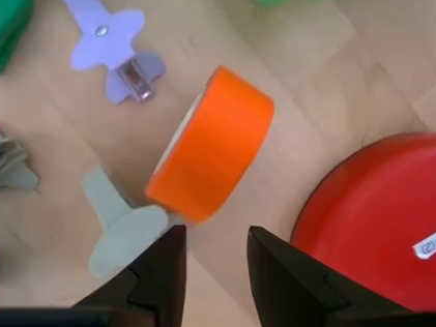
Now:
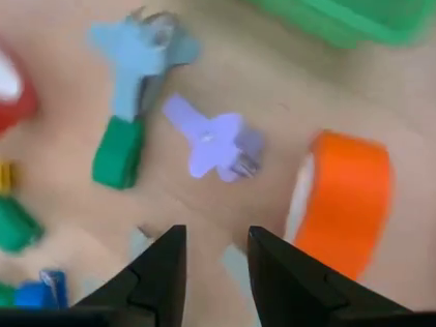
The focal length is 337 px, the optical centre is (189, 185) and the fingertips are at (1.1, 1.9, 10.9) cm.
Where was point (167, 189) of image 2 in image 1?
[42, 90]
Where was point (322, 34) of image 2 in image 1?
out of view
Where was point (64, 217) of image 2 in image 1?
out of view
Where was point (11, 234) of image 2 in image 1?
out of view
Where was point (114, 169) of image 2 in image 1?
out of view
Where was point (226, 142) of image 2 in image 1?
[121, 42]
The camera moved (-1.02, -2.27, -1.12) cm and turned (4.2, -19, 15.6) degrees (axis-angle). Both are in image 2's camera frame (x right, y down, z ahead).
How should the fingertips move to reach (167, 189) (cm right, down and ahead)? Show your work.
In image 1: (42, 90)
Lens distortion: small
Without the rotation = (42, 90) rotated by (-4.2, 19, -15.6) degrees = (148, 147)
Shift in y = 147 - 189 = -42 px
Pixels from centre = 147 - 185 = -38 px
Depth = (focal length × move down - pixels from centre × move ahead) / shift = (337 × (-2.27) - (-38) × (-1.12)) / (-42) = (-764.99 - 42.56) / (-42) = -807.55 / (-42) = 19.2 cm
Right of the camera = (x - centre x) × depth / focal length = (167 - 189) × 19.2 / 337 = -1.3 cm
Down from the camera = (y - centre y) × depth / focal length = (189 - 185) × 19.2 / 337 = 0.2 cm
From the fingertips = (right, down, depth) - fingertips = (-1.3, 0.2, 19.2) - (1.1, 1.9, 10.9) = (-2.4, -1.7, 8.3) cm
If I closed now, would that point be between the fingertips? no
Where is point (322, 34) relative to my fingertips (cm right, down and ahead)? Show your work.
In image 1: out of view, so can't triangulate
Estimated depth ≈ 15.2 cm
Right of the camera = (x - centre x) × depth / focal length = (322 - 189) × 15.2 / 337 = 6.0 cm
Down from the camera = (y - centre y) × depth / focal length = (34 - 185) × 15.2 / 337 = -6.8 cm
From the fingertips = (right, down, depth) - fingertips = (6.0, -6.8, 15.2) - (1.1, 1.9, 10.9) = (4.9, -8.7, 4.3) cm
If I closed now, would that point be between the fingertips? no
